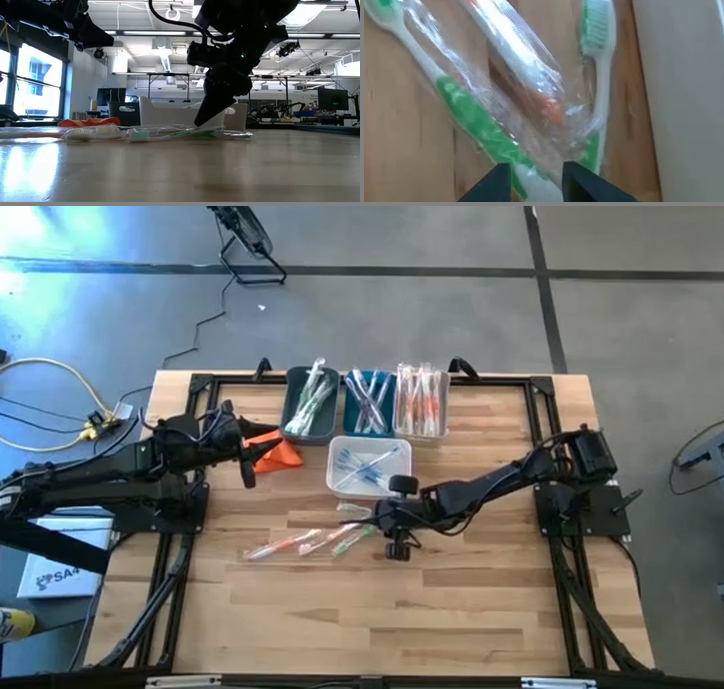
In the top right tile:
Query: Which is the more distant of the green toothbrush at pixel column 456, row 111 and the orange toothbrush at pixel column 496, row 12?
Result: The orange toothbrush
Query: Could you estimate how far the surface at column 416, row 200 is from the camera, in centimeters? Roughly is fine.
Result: 12 cm
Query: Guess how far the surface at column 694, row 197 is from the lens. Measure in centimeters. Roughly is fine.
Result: 12 cm
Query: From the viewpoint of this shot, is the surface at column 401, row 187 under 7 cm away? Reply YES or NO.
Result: NO
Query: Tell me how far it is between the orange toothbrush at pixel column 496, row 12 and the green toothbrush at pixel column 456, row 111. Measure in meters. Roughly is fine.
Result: 0.05 m
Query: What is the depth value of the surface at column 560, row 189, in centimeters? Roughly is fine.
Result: 13 cm
